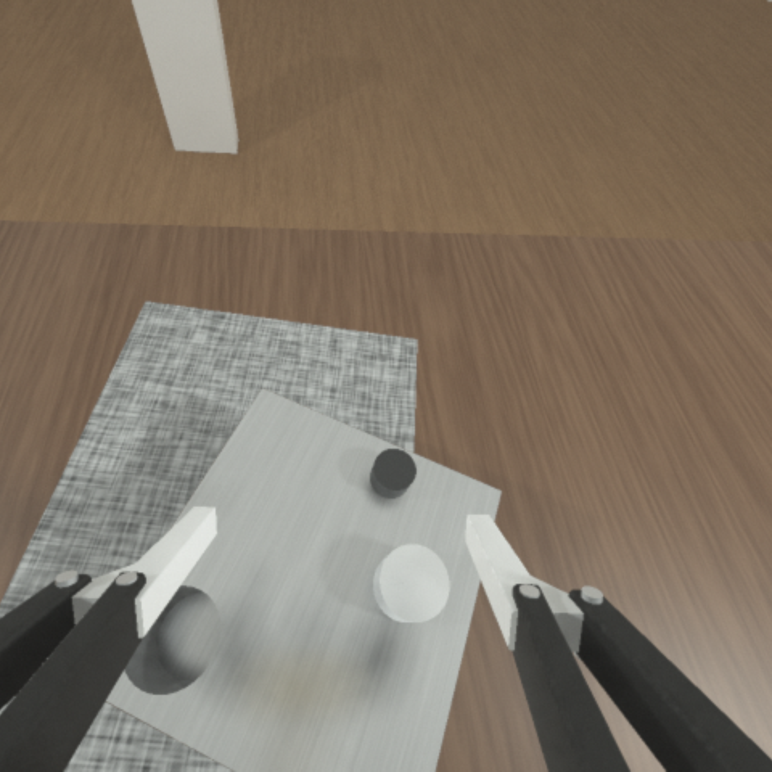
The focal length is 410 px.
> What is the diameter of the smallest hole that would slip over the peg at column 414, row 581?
Around 34 millimeters
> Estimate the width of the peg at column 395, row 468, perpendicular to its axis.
Around 25 millimeters
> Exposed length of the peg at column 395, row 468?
Around 17 millimeters
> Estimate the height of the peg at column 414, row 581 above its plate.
Around 25 millimeters
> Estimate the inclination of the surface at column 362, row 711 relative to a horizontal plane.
Around 0°
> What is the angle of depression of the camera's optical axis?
Around 59°
